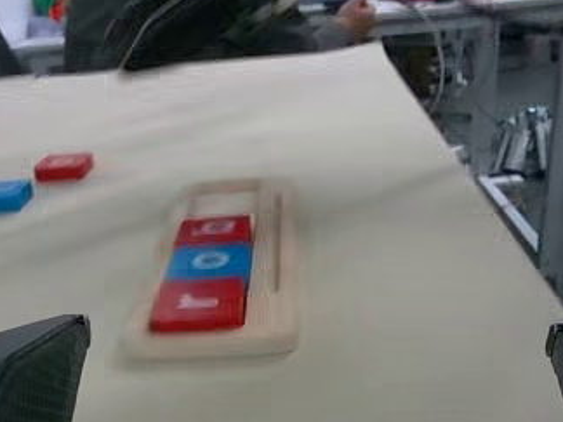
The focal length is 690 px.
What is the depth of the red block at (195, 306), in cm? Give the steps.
Real size ≈ 3.2 cm
Edge pixels: (154, 309), (246, 303)
Size in pixels = √((246 − 154)² + (309 − 303)²) = 92 px
Distance from the camera = focal length × real size ÷ size in pixels = 690 × 3.2 ÷ 92 = 24.0 cm
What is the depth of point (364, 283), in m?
0.265
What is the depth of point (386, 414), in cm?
19.1
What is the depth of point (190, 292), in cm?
24.9
